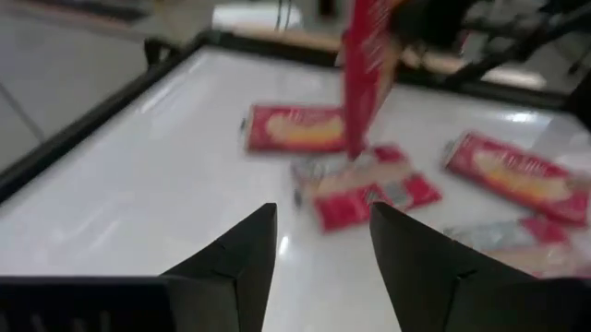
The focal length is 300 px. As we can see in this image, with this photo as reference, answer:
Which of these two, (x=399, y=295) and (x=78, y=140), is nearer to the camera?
(x=399, y=295)

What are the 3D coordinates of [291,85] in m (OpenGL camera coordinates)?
(-0.012, 0.150, -0.534)

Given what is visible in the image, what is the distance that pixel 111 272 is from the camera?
0.263m

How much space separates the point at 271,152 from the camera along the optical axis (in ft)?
1.304

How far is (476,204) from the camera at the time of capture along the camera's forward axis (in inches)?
14.00

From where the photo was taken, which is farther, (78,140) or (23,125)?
(23,125)

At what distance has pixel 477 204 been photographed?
14.01 inches

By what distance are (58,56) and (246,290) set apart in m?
3.090

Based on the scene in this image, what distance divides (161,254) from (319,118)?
0.269 meters

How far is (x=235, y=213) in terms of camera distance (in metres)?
0.321

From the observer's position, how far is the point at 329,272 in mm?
280

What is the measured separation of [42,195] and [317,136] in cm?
32.1

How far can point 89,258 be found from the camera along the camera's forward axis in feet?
0.888

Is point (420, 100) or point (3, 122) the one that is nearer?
point (420, 100)

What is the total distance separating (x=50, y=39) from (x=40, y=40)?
0.071 meters

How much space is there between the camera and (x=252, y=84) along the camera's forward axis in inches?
20.71

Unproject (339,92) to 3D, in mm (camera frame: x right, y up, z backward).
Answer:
(73, 135, -527)
